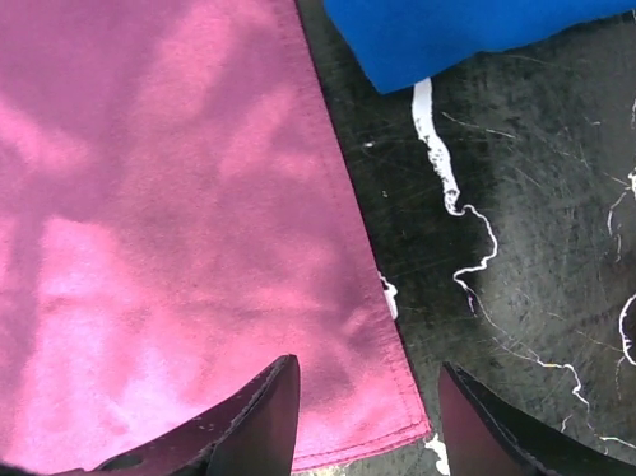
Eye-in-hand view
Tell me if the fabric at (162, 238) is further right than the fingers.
nope
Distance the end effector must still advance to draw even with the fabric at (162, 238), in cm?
Still 4.8 cm.
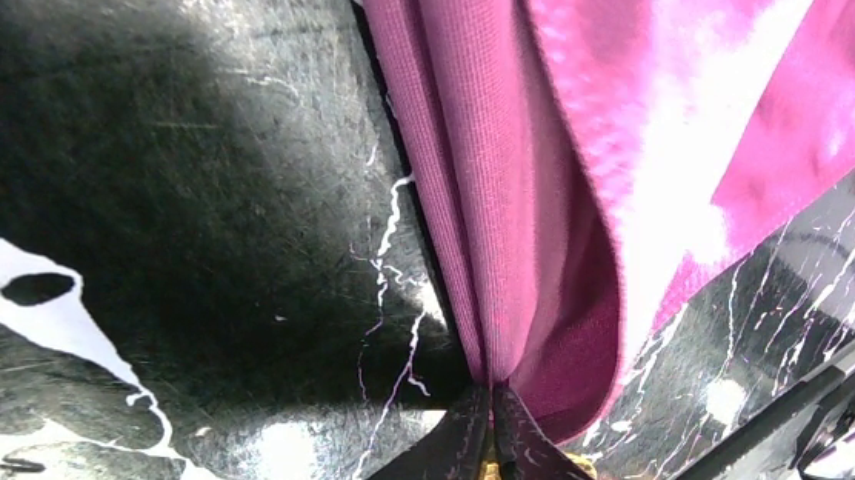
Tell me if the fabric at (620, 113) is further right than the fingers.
yep
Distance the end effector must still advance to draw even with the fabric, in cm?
Still 2.9 cm.
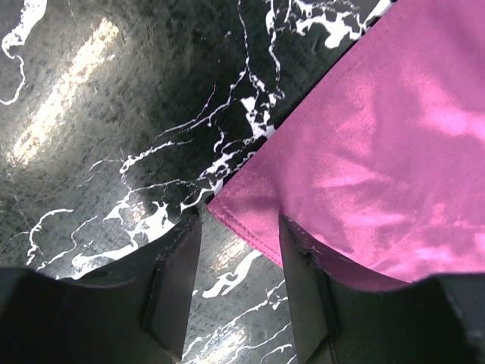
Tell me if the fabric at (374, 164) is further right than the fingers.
yep
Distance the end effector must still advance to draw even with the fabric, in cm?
Still 2.8 cm.
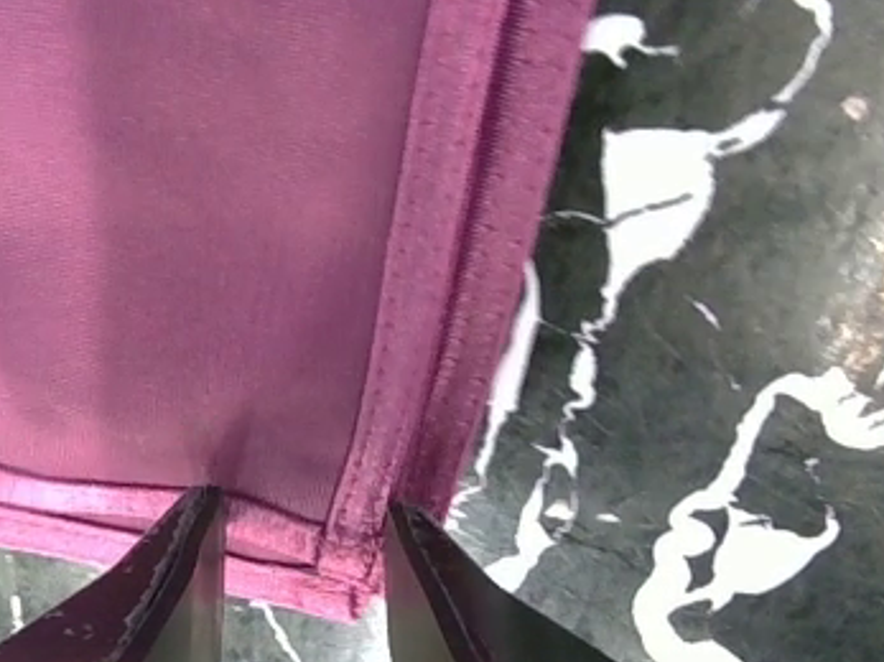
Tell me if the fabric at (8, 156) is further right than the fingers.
nope
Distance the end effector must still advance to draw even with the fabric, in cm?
Still 2.6 cm.
